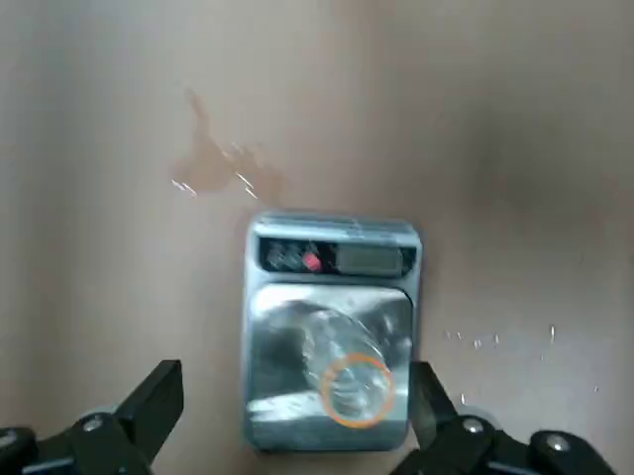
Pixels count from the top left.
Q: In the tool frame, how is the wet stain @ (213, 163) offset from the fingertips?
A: left 0.091 m; up 0.098 m; forward 0.207 m
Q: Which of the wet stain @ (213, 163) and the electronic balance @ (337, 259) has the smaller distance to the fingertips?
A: electronic balance
